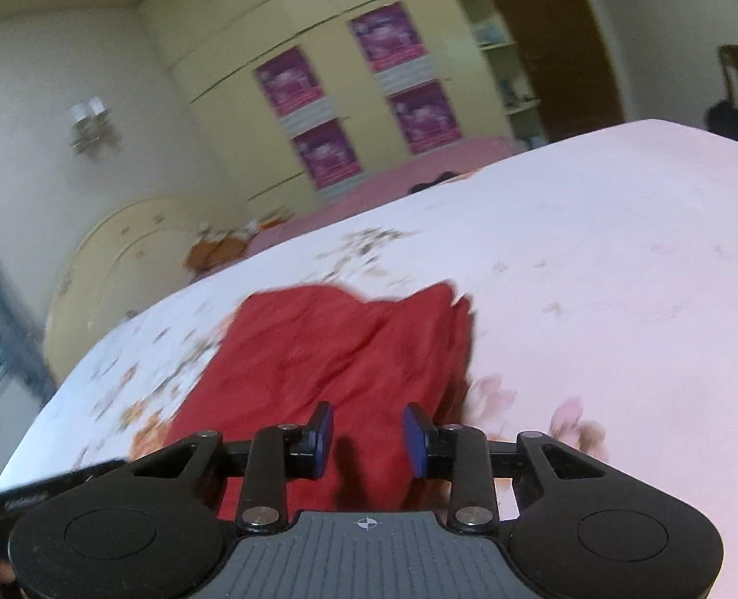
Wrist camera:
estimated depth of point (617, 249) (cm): 31.0
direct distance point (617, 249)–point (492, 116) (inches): 89.5
